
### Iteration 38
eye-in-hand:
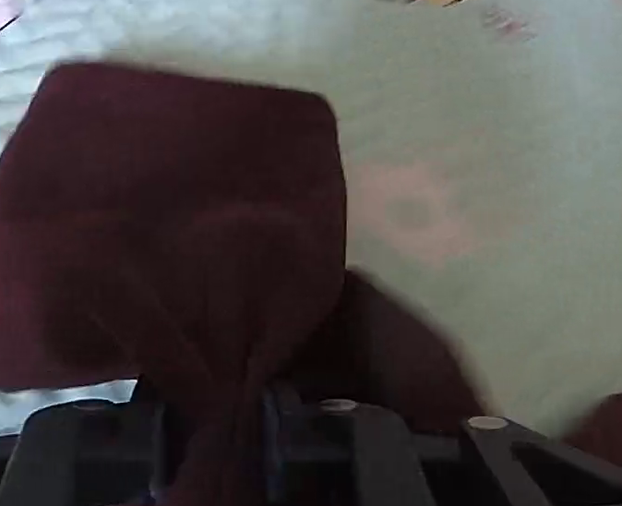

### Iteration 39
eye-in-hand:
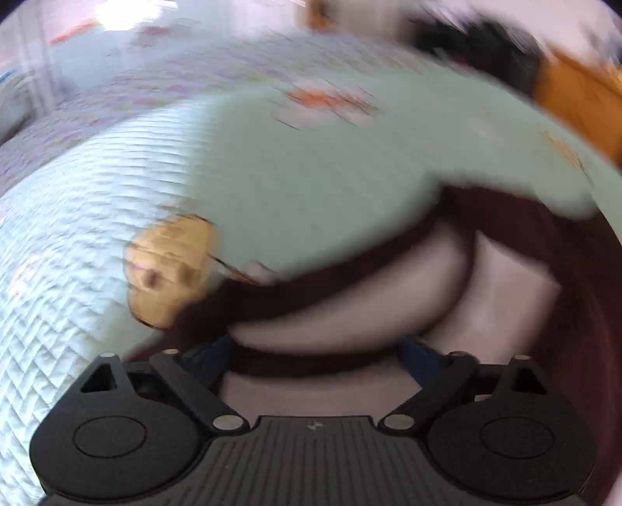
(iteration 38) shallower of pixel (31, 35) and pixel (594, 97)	pixel (31, 35)
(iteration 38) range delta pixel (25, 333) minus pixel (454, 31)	-246 millimeters
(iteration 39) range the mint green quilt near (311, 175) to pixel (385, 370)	141 millimeters
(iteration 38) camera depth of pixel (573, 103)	383 millimeters
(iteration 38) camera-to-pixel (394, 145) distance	292 millimeters
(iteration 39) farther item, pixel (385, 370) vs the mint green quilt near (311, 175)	the mint green quilt near (311, 175)
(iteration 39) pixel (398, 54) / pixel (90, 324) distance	761 millimeters
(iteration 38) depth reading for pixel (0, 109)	231 millimeters
